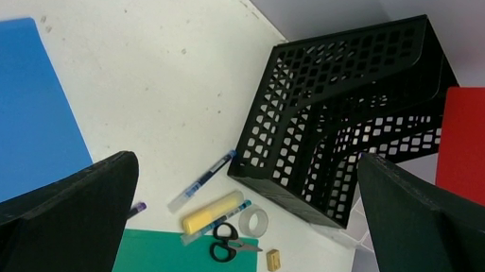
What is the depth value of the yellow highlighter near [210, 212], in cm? That's 53.9 cm.
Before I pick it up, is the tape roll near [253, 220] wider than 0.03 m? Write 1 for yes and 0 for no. 1
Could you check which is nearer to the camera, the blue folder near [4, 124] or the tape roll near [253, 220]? Closer: the blue folder
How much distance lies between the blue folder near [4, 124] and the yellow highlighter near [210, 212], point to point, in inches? Just about 11.2 in.
